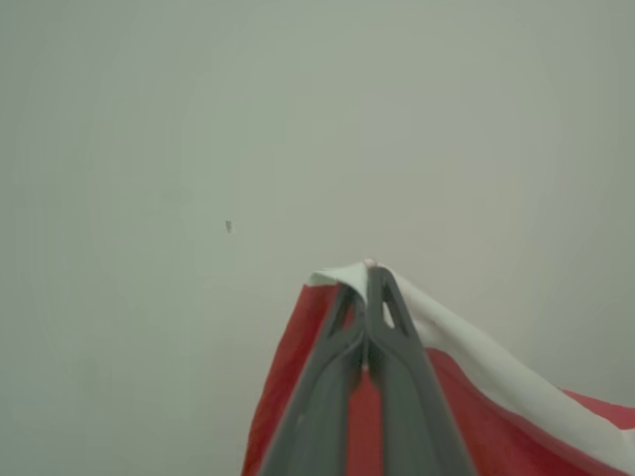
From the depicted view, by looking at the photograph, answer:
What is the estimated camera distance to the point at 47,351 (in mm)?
263

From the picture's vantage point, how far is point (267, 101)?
281mm

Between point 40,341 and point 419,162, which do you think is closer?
point 40,341

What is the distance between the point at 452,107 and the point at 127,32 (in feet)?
0.831

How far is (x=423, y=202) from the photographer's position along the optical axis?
1.084 feet

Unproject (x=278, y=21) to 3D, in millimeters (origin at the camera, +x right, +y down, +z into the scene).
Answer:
(-27, -151, 275)

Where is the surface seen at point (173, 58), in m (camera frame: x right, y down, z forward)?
(-0.092, -0.116, 0.261)

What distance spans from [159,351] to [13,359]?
0.291 ft

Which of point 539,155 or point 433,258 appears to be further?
point 539,155

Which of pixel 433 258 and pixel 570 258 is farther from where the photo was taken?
pixel 570 258

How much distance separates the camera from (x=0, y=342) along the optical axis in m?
0.254

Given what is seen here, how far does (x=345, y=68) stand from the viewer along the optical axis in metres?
0.293

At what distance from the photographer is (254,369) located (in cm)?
30.7

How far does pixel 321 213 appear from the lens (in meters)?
0.304

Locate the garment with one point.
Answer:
(563, 453)

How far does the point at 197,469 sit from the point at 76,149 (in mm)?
258

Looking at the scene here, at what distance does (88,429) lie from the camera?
27.7 cm

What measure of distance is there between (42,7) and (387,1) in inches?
8.91
